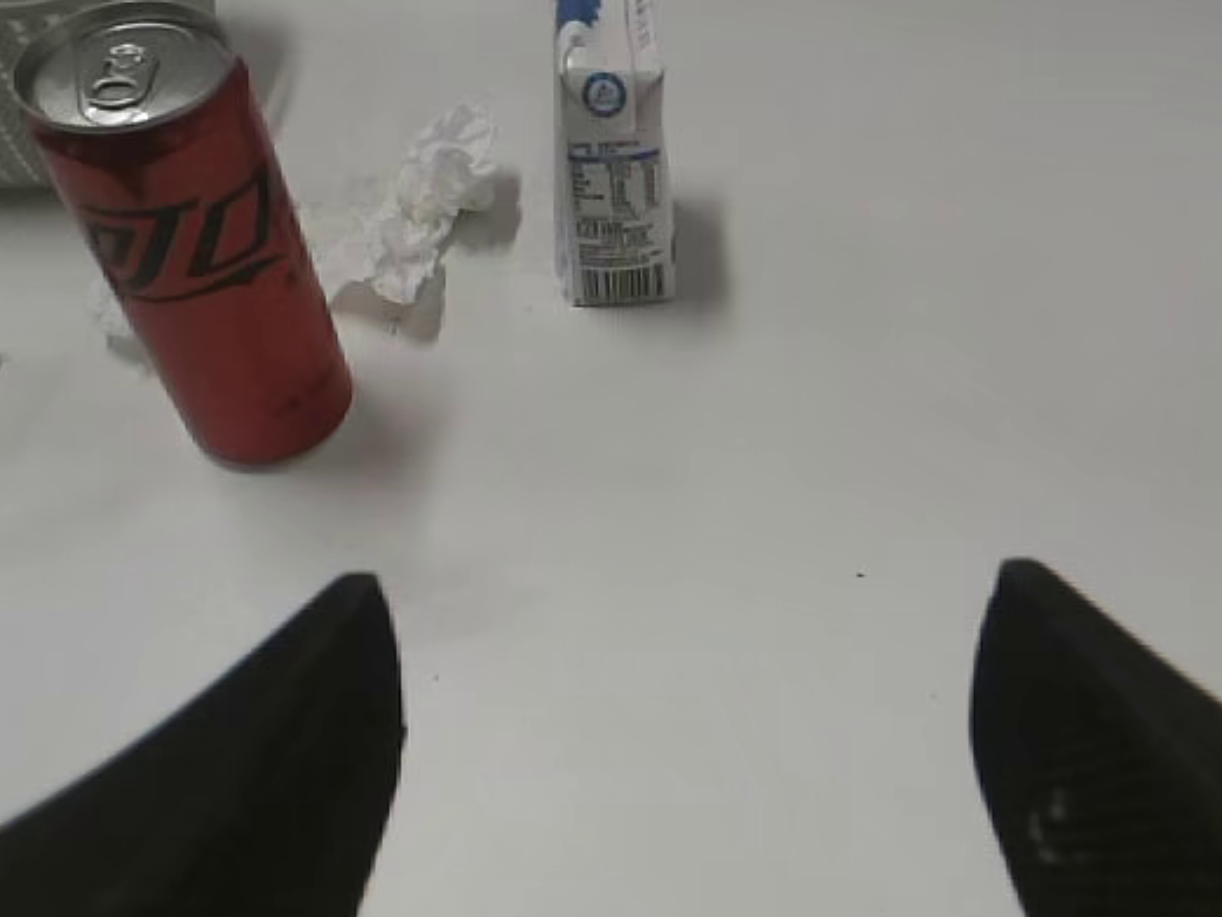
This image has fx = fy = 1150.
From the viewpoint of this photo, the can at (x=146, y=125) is 0.276 meters away.
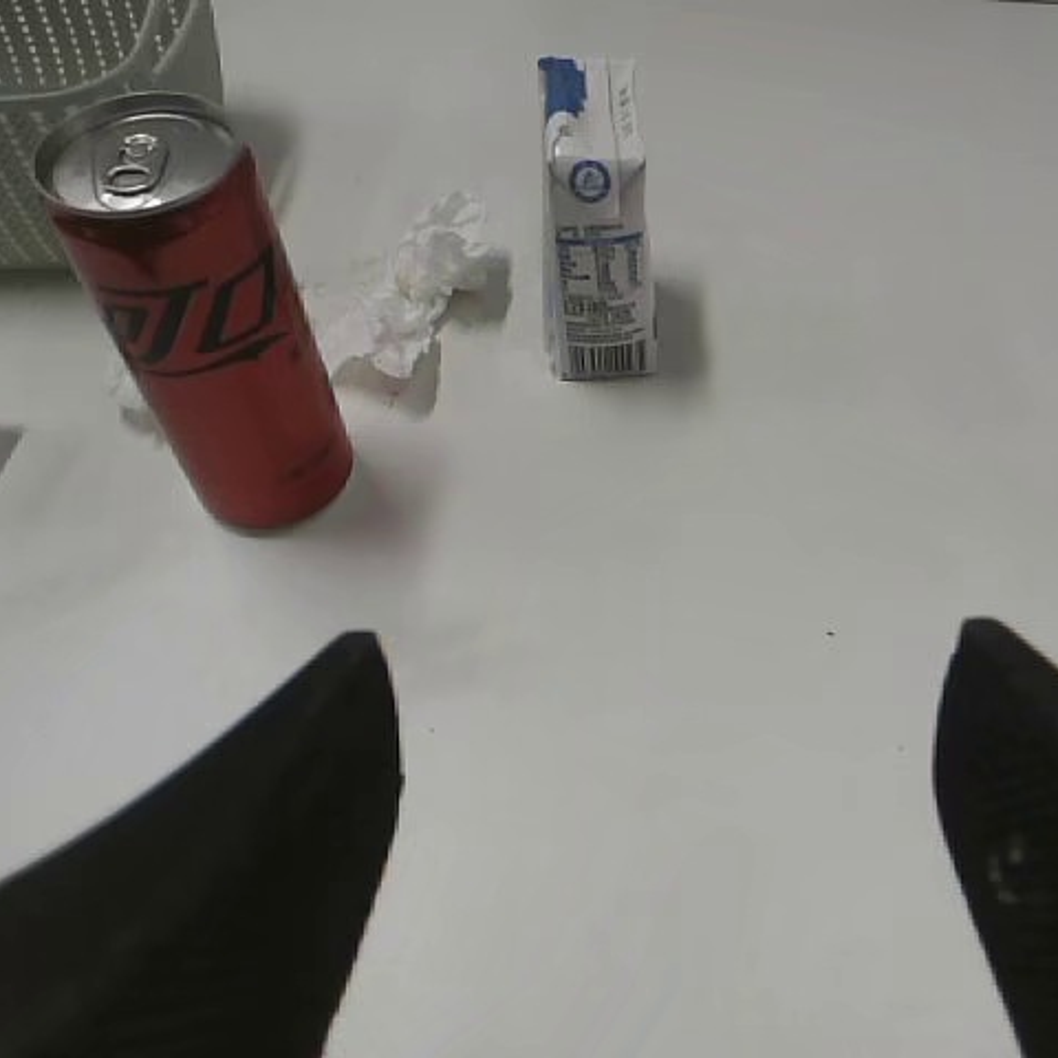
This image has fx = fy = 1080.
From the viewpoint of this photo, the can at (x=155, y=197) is 0.278 meters away.
